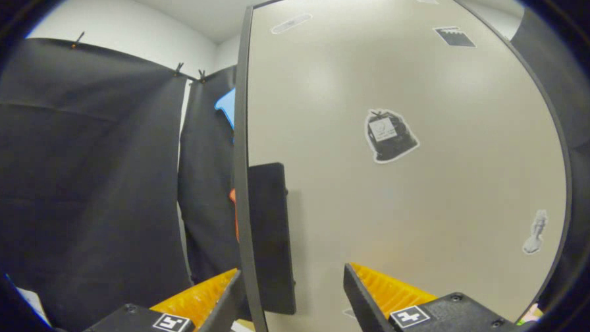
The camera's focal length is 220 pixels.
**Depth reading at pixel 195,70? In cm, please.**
108.8 centimetres.

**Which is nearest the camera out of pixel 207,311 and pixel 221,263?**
Pixel 207,311.

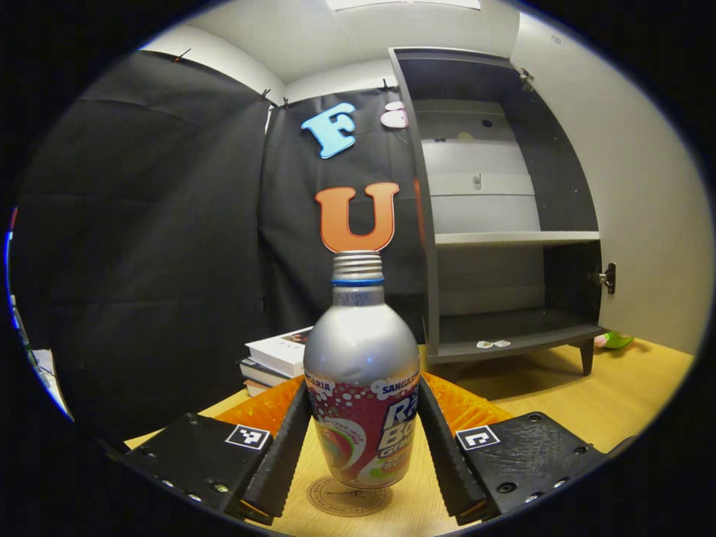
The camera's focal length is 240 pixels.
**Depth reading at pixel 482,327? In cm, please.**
44.4 centimetres.

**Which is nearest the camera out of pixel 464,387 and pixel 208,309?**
Pixel 464,387.

